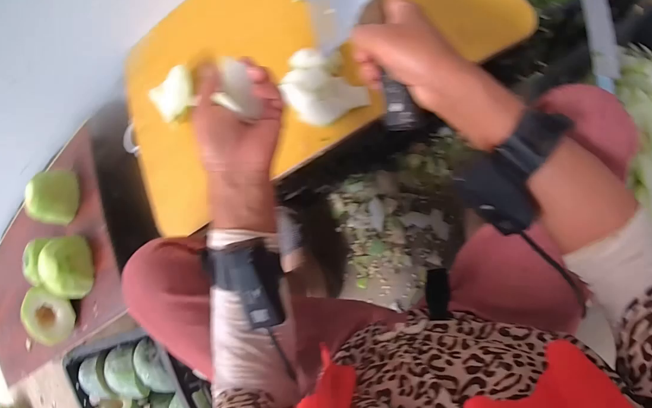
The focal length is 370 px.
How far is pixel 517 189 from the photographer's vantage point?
239 mm

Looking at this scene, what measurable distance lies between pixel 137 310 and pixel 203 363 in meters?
0.091

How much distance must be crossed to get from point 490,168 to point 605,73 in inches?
13.31

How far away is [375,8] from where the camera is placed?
0.292m

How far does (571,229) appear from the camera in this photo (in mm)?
240

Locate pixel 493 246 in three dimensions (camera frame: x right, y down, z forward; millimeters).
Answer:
(179, 47, 363)

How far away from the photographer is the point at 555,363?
0.627ft

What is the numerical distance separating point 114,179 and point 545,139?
0.909 metres

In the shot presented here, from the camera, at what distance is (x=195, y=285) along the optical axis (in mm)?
335

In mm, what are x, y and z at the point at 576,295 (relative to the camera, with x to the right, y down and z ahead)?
(252, 97, 302)

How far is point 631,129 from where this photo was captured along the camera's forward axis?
242mm

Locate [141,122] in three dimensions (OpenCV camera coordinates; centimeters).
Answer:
(-31.2, -13.2, 54.5)

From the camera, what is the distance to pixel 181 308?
338 millimetres

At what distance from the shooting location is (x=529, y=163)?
0.236m

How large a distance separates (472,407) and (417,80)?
0.227 meters

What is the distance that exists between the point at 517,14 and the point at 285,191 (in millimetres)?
510

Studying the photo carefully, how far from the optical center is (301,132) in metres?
0.433
